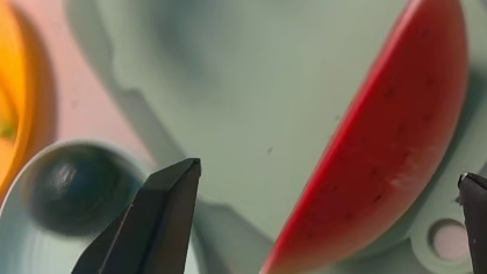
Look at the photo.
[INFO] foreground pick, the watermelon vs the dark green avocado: the watermelon
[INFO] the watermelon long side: 11.8 centimeters
